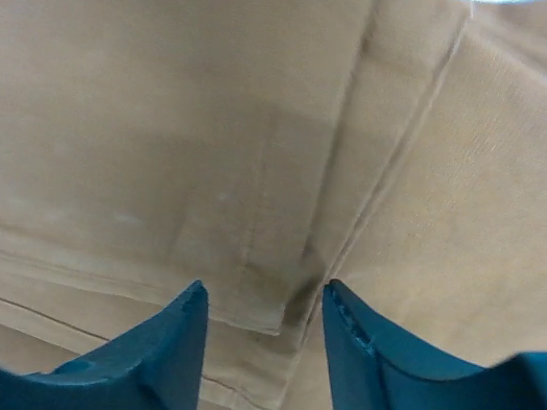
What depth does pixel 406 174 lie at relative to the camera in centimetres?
13.2

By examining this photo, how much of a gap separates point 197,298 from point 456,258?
0.089 m

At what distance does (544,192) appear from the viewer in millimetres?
131

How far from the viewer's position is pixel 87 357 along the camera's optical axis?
0.080m

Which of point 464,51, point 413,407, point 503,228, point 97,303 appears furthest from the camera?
point 97,303

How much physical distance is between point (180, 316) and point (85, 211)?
2.78 inches

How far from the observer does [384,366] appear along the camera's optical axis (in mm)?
71

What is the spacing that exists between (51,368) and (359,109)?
18.2 centimetres

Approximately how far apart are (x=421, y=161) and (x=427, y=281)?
46 millimetres

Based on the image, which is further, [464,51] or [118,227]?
[118,227]

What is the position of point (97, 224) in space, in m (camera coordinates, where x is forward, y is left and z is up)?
(0.153, 0.066, -0.007)

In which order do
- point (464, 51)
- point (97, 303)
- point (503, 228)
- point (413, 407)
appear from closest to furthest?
point (413, 407)
point (464, 51)
point (503, 228)
point (97, 303)

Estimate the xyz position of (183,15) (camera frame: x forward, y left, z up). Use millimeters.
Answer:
(121, 26, 55)

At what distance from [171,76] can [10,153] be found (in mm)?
68

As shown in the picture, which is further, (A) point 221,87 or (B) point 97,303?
(B) point 97,303

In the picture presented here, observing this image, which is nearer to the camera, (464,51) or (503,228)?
(464,51)

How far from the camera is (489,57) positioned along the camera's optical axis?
0.115 meters

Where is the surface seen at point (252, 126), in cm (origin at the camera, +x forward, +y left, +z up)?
(13.2, 0.7, 2.5)

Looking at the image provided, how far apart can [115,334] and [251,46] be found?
0.442 ft

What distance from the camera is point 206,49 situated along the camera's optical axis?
12.4 centimetres

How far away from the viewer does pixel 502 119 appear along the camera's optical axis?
12.2cm

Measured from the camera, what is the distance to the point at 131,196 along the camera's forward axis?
0.482 feet

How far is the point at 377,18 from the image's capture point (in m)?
0.114
